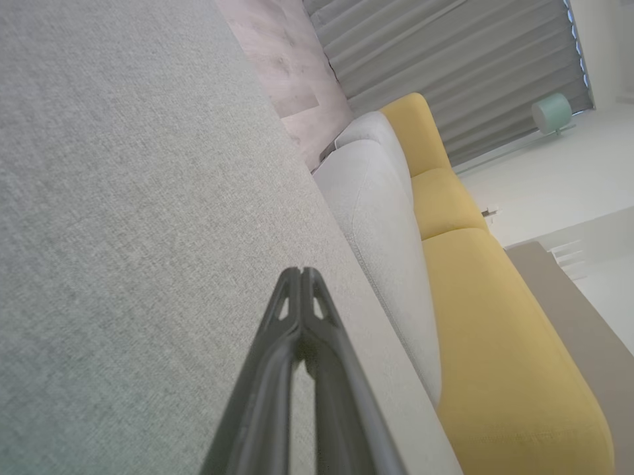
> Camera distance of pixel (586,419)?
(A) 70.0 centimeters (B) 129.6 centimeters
(A)
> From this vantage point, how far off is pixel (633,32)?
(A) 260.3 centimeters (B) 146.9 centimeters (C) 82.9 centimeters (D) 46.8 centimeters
(A)
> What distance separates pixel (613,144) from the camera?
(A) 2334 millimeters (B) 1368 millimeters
(A)
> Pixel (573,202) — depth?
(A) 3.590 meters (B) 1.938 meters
(B)
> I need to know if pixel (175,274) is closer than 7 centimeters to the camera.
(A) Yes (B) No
(B)
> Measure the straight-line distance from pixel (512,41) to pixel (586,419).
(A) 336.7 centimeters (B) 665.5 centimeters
(A)
